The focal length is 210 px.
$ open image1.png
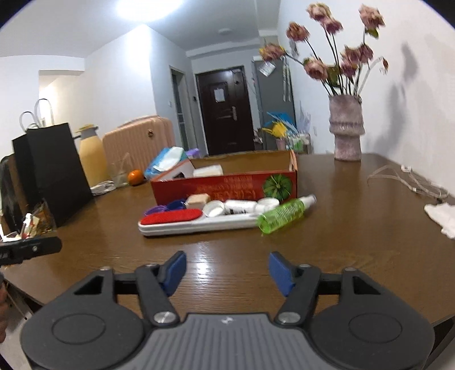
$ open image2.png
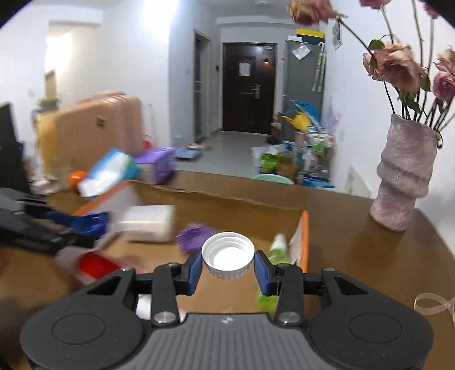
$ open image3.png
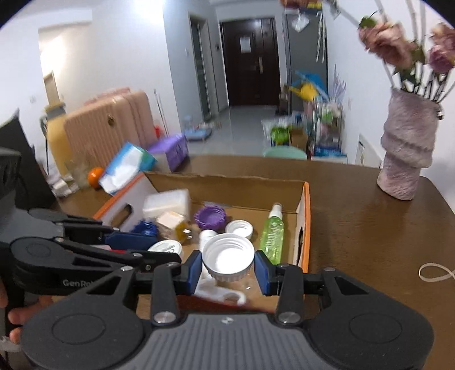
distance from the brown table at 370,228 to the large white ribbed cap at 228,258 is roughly 12.2 in
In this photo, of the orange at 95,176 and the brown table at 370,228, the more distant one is the orange.
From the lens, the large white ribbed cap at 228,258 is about 5.8 in away.
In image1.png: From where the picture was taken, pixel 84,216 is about 21.3 in away.
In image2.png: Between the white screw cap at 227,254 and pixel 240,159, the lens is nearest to the white screw cap at 227,254.
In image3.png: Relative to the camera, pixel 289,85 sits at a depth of 94.6 in.
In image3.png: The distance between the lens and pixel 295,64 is 87.0 in.
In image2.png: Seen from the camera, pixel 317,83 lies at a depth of 89.3 in.
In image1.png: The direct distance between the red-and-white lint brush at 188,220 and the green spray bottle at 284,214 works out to 6.4 in.
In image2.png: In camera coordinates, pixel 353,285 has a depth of 2.8 in.
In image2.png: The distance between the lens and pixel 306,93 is 94.1 in.
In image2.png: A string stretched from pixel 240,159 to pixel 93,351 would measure 123.8 in.
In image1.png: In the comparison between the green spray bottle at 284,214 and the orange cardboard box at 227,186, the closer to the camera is the green spray bottle.
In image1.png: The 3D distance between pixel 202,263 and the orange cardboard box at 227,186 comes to 7.4 in.
